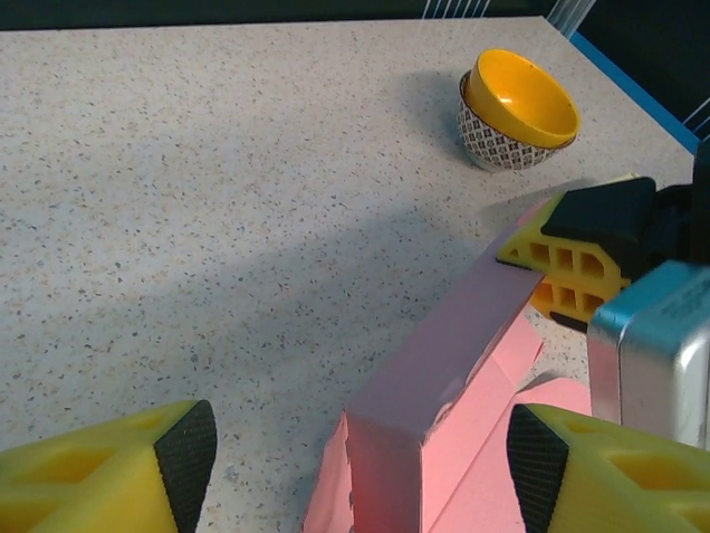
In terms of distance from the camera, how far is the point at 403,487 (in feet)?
0.443

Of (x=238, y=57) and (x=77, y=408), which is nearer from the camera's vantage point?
(x=77, y=408)

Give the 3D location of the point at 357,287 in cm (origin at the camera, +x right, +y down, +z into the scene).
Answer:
(0.2, 1.6, 32.3)

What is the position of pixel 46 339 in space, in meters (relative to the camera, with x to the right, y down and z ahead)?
(-0.180, 0.042, 0.251)

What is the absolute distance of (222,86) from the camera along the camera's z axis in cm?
40.7

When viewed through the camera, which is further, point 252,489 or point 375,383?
point 252,489

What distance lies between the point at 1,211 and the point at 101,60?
0.586ft

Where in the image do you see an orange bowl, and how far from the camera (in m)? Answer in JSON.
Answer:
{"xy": [521, 104], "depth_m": 0.429}

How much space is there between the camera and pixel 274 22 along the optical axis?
0.493m

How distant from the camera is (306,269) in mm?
320

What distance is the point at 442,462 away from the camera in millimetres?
264

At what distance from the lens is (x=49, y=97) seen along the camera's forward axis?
34.8 cm

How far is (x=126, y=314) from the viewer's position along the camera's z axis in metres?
0.270

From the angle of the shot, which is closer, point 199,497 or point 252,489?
point 199,497

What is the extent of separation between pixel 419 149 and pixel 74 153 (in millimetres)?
295

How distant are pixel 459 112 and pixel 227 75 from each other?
22.5cm

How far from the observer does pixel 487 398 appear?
0.966ft

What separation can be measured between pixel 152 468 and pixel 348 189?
1.060 ft
